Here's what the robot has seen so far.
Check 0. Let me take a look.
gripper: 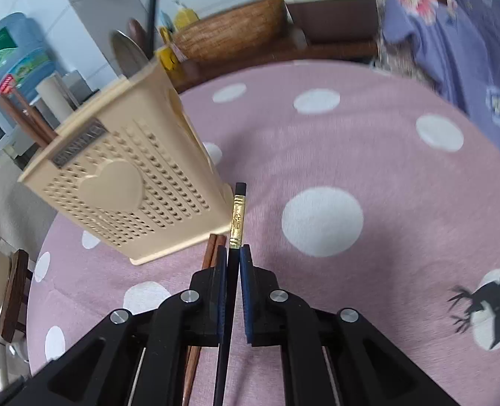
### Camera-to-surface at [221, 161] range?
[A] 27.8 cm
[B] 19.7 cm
[A]

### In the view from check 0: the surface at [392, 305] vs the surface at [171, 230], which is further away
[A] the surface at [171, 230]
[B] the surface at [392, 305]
[A]

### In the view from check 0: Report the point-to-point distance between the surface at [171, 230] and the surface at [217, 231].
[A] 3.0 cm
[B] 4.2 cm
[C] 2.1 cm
[B]

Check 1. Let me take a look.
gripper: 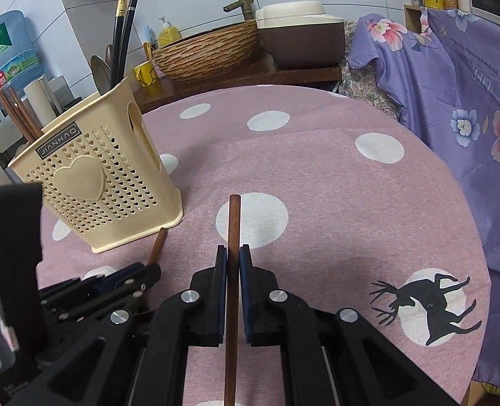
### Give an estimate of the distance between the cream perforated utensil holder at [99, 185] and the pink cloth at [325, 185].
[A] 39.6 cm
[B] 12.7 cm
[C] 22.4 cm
[C]

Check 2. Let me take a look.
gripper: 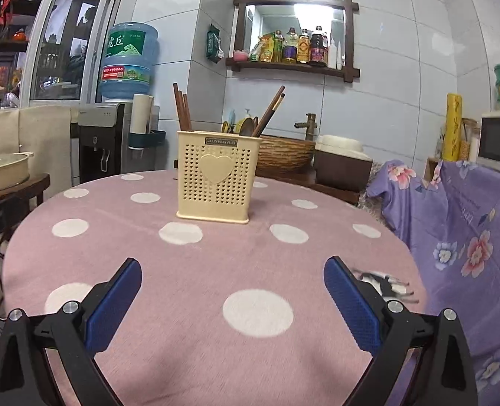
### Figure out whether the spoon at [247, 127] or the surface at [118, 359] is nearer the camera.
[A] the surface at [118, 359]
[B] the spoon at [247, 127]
[A]

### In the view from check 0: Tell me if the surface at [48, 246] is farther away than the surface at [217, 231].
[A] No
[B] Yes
[B]

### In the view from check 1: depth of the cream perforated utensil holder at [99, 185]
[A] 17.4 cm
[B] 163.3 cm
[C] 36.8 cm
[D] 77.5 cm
[A]

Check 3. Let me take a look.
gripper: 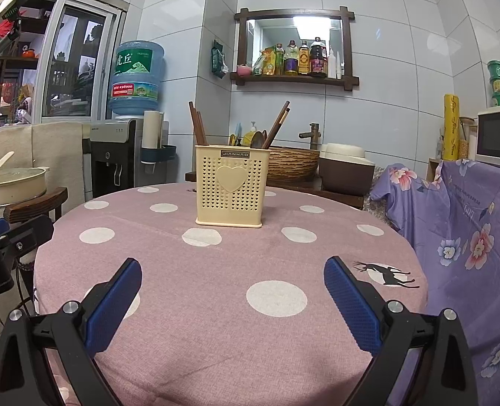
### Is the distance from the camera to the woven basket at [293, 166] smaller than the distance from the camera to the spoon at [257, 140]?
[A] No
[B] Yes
[A]

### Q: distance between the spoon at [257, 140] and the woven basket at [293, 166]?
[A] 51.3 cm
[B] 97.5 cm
[A]

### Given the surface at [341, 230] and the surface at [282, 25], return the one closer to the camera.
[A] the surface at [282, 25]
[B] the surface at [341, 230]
[B]

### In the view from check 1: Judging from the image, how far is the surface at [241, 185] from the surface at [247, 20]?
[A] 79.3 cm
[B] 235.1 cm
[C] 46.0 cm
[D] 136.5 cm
[A]

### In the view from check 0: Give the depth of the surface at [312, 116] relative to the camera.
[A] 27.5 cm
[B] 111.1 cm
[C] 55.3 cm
[A]

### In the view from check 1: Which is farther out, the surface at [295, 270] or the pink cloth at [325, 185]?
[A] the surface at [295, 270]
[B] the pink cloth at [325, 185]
[B]

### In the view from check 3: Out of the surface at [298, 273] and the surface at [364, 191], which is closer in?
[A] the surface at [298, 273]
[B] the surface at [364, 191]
[A]

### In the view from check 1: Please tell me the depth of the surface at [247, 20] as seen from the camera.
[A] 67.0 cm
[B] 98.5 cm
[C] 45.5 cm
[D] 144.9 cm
[A]

